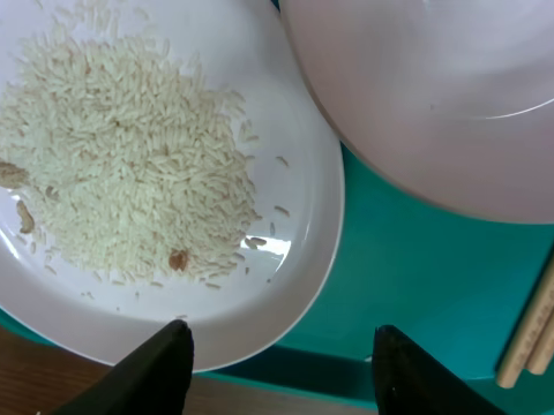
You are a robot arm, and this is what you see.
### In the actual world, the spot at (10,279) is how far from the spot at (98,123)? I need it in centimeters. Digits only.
9.8

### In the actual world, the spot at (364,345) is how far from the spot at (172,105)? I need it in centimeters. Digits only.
13.6

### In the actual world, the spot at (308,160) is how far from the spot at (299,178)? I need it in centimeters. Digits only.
0.8

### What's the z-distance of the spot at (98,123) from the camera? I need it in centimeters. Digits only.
14.7

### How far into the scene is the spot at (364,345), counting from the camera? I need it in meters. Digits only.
0.176

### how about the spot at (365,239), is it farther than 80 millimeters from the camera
yep

